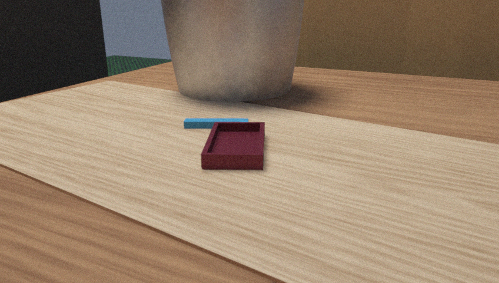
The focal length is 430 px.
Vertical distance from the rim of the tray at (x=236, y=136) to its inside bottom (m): 0.008 m
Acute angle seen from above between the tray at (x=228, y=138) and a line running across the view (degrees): 87°
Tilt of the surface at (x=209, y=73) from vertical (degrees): 9°
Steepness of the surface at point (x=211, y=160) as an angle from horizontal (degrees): 90°
